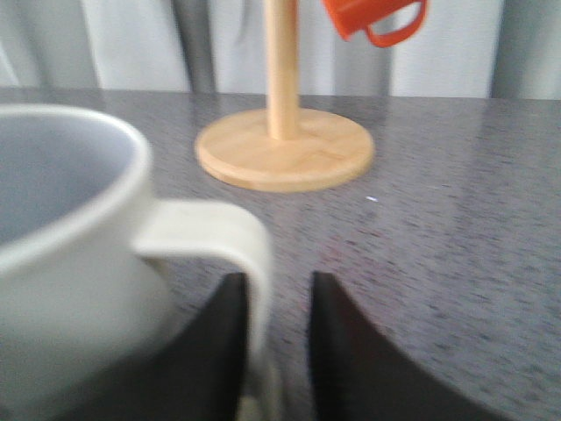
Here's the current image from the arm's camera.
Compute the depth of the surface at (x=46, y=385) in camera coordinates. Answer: around 8.4 centimeters
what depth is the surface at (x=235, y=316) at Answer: around 9.9 centimeters
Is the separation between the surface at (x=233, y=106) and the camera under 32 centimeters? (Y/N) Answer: N
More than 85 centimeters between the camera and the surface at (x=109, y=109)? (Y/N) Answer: N
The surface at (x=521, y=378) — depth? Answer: around 15.7 centimeters
